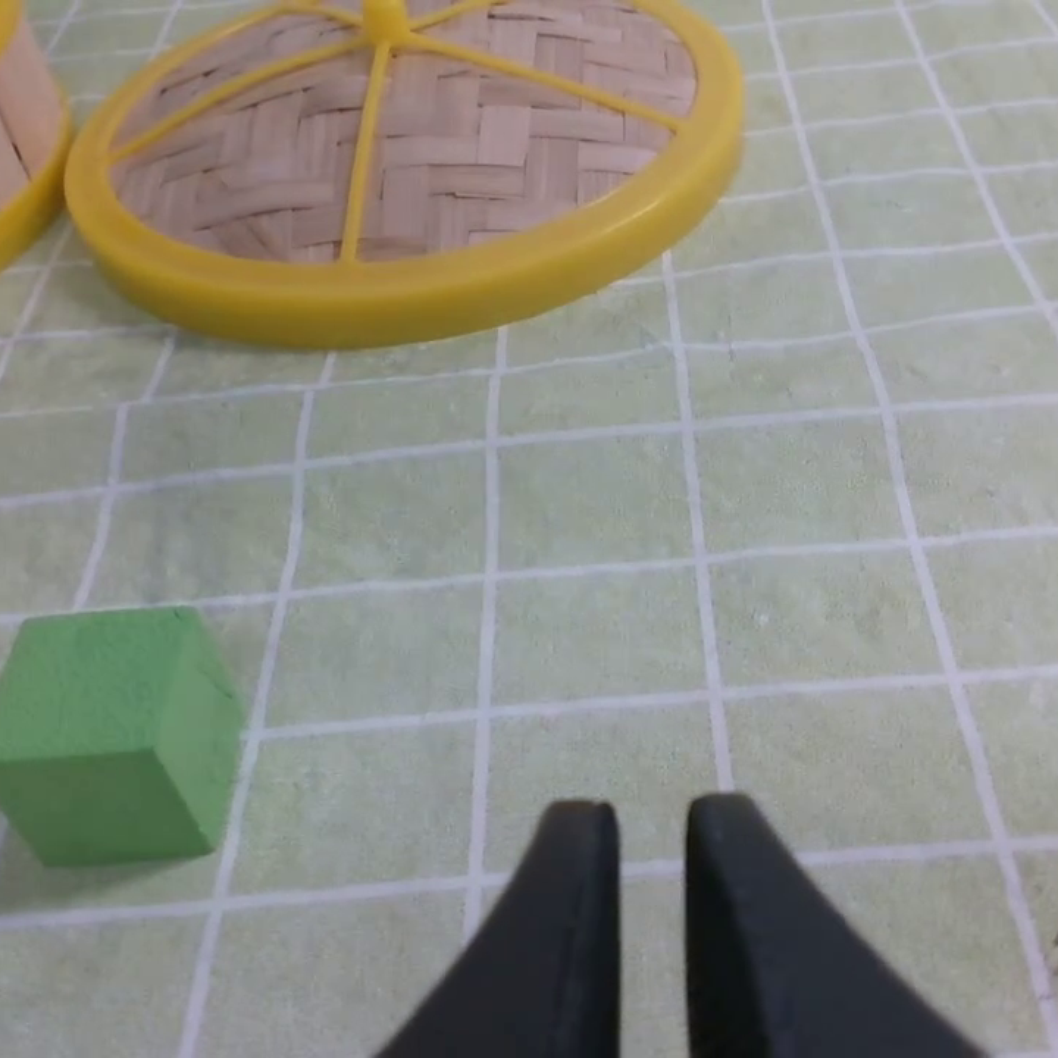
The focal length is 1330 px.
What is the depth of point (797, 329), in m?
0.359
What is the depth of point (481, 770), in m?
0.266
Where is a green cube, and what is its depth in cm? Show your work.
Position in the image: (109, 739)
Edges: (99, 613), (114, 863)
Span in the image = sqrt((114 - 99)**2 + (863 - 613)**2) = 250 px
Actual span ~ 4.8 cm
Distance = focal length * actual span / span in the image = 1330 * 4.8 / 250 = 25.5 cm
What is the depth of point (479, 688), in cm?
28.1
